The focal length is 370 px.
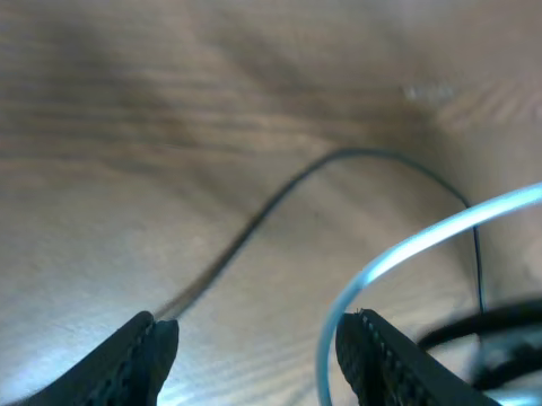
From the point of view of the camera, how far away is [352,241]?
1.065 ft

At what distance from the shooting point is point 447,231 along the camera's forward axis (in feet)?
1.259

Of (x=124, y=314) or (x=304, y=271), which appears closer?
(x=124, y=314)

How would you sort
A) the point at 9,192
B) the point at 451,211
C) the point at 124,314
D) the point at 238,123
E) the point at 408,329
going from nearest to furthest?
the point at 9,192
the point at 124,314
the point at 238,123
the point at 408,329
the point at 451,211

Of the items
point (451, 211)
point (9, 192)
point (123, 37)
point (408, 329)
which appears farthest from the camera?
point (451, 211)

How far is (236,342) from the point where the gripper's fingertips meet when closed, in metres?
0.177

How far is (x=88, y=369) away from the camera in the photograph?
6.3 centimetres

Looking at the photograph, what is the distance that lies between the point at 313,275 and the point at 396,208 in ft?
0.387

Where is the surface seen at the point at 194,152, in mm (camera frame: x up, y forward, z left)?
(36, 262, 55)

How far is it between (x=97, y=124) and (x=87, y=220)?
62mm

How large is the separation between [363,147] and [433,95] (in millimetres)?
133

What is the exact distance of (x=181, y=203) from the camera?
252mm

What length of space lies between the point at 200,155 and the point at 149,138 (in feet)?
0.122

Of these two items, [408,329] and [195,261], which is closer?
[195,261]

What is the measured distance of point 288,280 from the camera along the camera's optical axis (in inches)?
11.30

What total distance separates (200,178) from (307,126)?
11.0 cm

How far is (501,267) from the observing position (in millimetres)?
433

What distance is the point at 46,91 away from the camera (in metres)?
0.219

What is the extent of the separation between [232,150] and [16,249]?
6.02 inches

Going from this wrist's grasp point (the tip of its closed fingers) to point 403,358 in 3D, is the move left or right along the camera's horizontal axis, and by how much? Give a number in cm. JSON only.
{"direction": "right", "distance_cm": 3.0}

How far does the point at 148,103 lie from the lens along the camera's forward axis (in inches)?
9.83

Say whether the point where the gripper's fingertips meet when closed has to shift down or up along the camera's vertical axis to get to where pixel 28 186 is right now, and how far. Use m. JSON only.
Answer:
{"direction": "up", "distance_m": 0.043}

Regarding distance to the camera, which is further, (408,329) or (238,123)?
(408,329)

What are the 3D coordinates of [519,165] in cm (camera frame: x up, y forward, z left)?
(4.9, 48.5, -32.3)

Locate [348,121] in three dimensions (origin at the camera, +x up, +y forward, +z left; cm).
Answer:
(7.6, 34.1, -7.1)

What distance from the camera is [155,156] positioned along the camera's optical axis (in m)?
0.247

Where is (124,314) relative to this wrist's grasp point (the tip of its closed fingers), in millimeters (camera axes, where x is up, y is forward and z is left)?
(-35, 129, 87)
